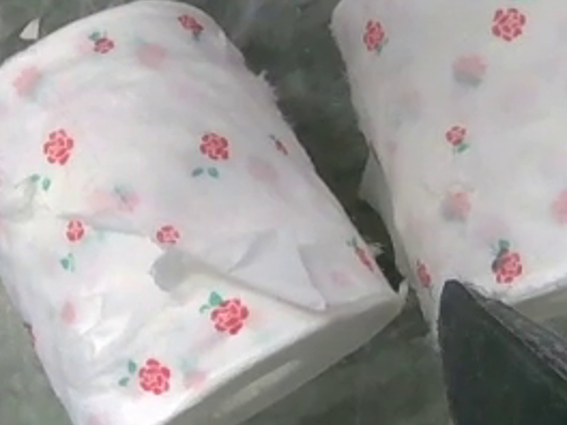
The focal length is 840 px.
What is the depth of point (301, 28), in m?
0.352
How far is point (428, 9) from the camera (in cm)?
24.6
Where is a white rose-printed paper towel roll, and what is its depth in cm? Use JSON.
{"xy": [172, 250], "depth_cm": 21.9}
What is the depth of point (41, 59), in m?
0.245
